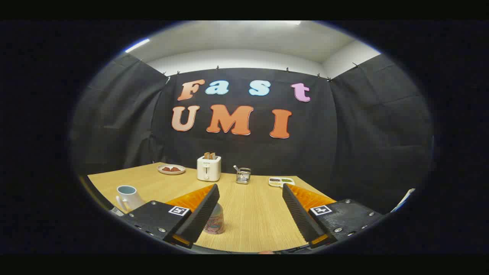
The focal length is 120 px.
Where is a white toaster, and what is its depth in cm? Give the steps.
Pixel: (208, 168)
Opposite edges: (196, 168), (221, 168)
Apparent size = 221 − 196 = 25 px
Actual size ≈ 15.8 cm
Depth = focal length × actual size ÷ apparent size = 120 × 15.8 ÷ 25 = 75.8 cm
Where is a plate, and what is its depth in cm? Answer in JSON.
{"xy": [171, 169], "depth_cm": 78.8}
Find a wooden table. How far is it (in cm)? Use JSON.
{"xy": [252, 214], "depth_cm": 39.0}
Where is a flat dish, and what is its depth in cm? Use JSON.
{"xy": [281, 181], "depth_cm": 81.0}
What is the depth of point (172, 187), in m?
0.514
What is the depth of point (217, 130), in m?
1.050
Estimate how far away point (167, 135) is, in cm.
109.4
